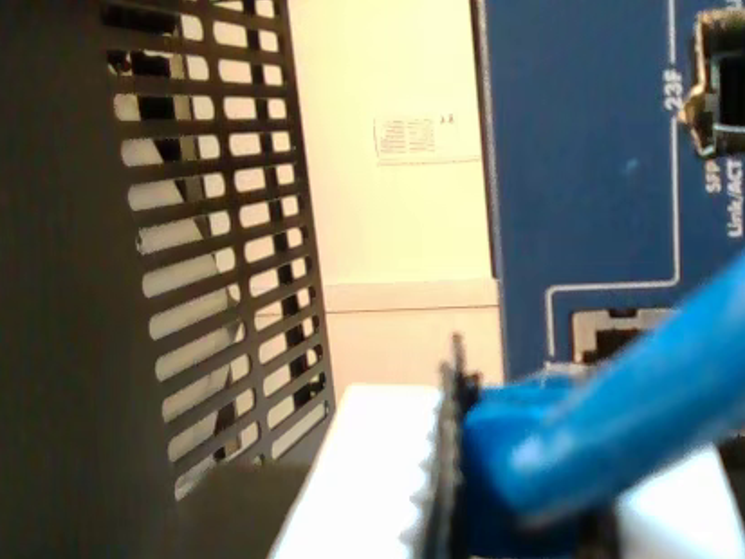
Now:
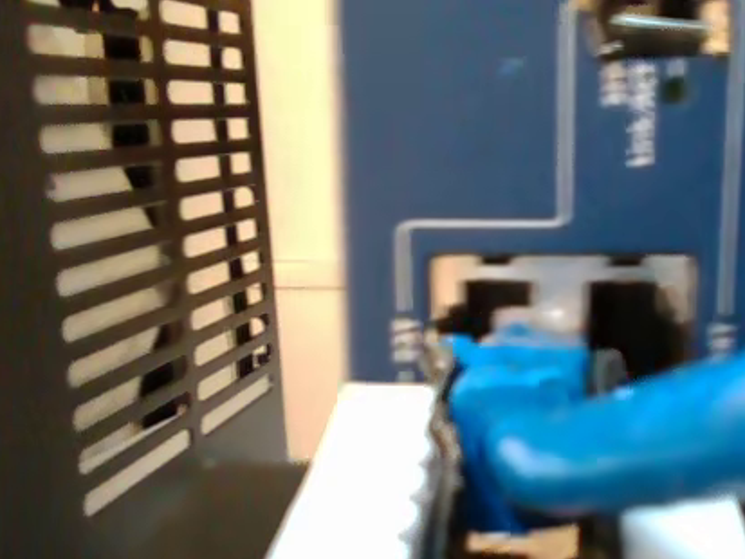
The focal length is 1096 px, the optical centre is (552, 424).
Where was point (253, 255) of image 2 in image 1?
[305, 291]
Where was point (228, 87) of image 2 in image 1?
[274, 136]
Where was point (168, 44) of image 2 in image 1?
[227, 100]
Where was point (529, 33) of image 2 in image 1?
[648, 138]
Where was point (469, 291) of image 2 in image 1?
[598, 338]
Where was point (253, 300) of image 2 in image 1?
[307, 332]
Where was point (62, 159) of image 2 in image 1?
[148, 215]
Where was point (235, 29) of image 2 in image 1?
[278, 81]
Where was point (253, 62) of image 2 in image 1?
[298, 111]
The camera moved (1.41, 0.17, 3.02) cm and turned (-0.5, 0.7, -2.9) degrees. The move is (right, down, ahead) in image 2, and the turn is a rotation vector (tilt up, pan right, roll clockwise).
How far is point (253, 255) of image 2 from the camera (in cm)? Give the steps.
Same point in image 1: (305, 291)
Lens distortion: small
Corrected for the turn = (305, 291) rotated by (0.5, -0.7, 2.9) degrees = (298, 268)
Disparity in x = 298 - 253 = 45 px
Pixels from centre = 298 - 552 = -254 px
Depth = (focal length * move right - pixels from centre * move ahead) / disparity = (1096 * 1.41 - (-254) * 3.02) / 45 = (1545.36 - (-767.08)) / 45 = 2312.44 / 45 = 51.4 cm
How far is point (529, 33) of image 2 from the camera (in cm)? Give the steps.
Same point in image 1: (648, 138)
Lens distortion: small
Corrected for the turn = (648, 138) rotated by (0.5, -0.7, 2.9) degrees = (649, 133)
Disparity in x = 649 - 529 = 120 px
Pixels from centre = 649 - 552 = 97 px
Depth = (focal length * move right - pixels from centre * move ahead) / disparity = (1096 * 1.41 - 97 * 3.02) / 120 = (1545.36 - 292.94) / 120 = 1252.42 / 120 = 10.4 cm
